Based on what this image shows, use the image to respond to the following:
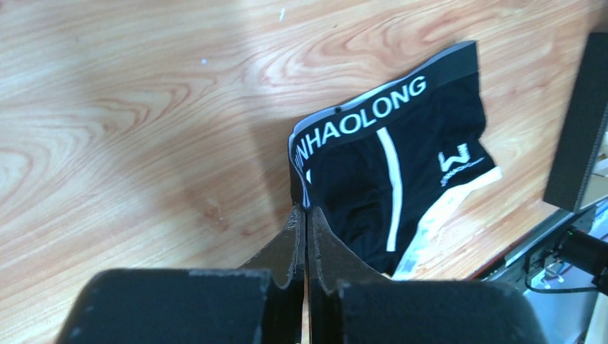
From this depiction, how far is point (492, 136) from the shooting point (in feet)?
1.245

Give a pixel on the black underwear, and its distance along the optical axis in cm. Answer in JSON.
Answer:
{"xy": [390, 172], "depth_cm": 31.2}

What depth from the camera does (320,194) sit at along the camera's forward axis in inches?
11.05

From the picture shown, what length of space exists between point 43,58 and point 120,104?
0.042 meters

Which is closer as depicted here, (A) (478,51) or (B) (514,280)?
(A) (478,51)

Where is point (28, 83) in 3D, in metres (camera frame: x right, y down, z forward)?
(-0.155, -0.051, 0.170)

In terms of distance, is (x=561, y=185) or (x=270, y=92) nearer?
(x=270, y=92)

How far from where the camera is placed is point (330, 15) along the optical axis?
9.23 inches

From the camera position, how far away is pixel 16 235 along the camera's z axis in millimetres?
190

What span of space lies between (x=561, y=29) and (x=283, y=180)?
0.388 metres

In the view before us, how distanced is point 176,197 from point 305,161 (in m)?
0.105

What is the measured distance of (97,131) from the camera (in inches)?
7.55

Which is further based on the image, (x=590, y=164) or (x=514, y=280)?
(x=514, y=280)

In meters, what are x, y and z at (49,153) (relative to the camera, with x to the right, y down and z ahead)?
(-0.156, -0.013, 0.184)

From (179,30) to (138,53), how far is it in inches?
1.14

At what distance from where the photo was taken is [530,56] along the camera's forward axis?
0.361 m

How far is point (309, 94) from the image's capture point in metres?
0.249

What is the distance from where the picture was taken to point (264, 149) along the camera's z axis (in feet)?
0.813
